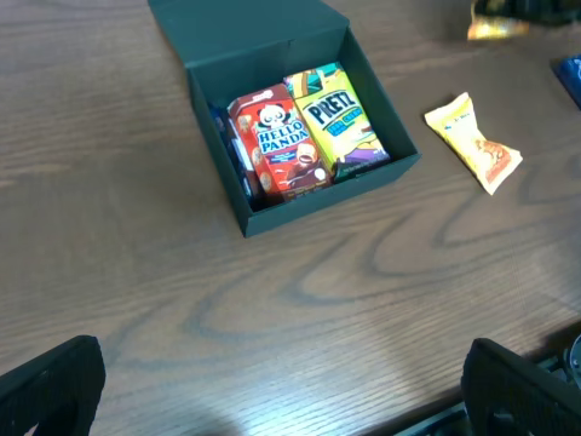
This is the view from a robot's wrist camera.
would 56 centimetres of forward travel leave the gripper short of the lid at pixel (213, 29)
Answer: No
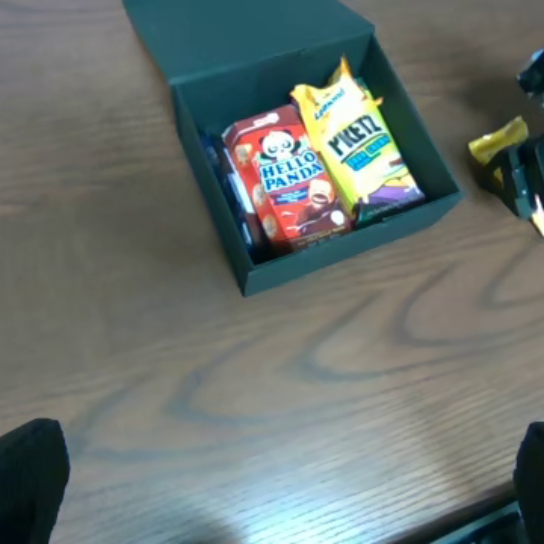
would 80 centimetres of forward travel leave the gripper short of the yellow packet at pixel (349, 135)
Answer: No
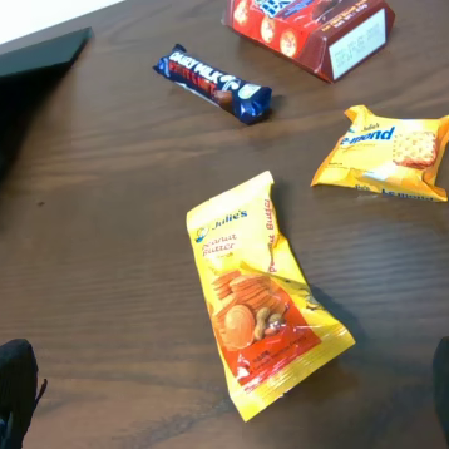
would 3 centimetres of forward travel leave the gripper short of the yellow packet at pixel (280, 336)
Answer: Yes
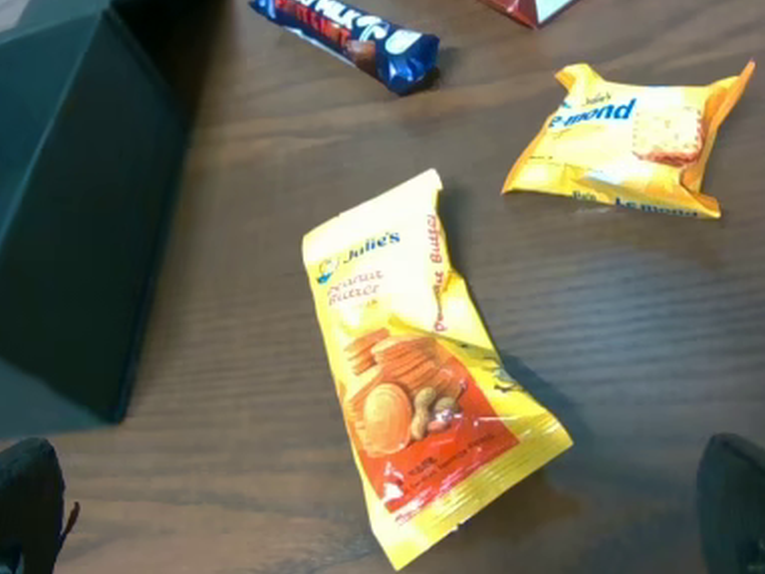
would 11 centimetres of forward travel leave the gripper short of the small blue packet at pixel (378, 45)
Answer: Yes
